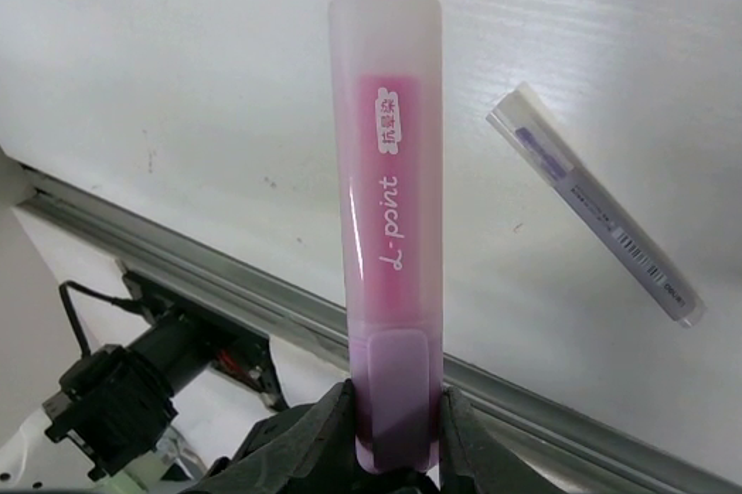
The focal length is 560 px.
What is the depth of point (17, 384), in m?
0.707
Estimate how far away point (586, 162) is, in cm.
21.5
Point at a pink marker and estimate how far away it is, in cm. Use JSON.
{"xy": [385, 31], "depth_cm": 10.6}
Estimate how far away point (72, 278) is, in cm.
65.9
